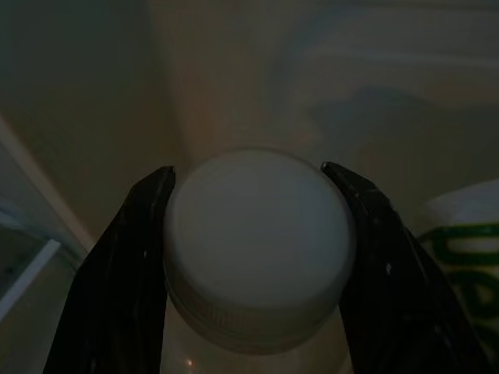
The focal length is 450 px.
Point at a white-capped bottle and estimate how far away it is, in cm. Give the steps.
Location: (257, 242)
Edges: (165, 273), (345, 281)
Span in the image = √((345 − 165)² + (281 − 273)²) = 180 px
Real span ≈ 3.1 cm
Depth = focal length × real span / span in the image = 450 × 3.1 / 180 = 7.8 cm
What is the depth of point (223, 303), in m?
0.073
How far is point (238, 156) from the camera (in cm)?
8.9
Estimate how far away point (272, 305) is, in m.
0.072
